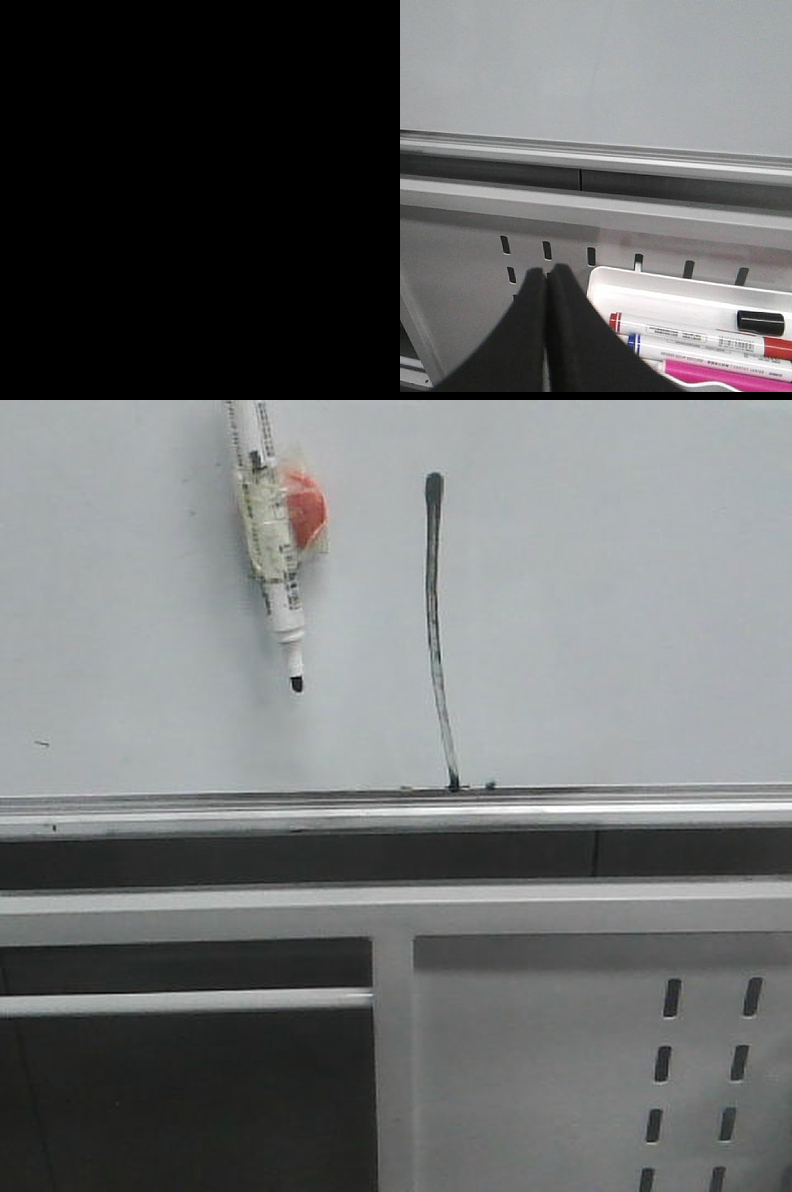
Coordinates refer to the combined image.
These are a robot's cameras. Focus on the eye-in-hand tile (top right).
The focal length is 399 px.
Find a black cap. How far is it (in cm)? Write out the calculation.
Position in the image: (760, 322)
Edge pixels: (759, 334), (761, 312)
Size in the image = sqrt((761 - 759)**2 + (334 - 312)**2) = 22 px
True size ~ 1.7 cm
Depth = focal length * true size / size in the image = 399 * 1.7 / 22 = 30.8 cm
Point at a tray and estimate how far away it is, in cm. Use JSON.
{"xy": [672, 298], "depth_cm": 34.7}
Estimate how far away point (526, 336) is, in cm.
7.7
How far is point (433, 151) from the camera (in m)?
0.304
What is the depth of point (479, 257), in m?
0.387
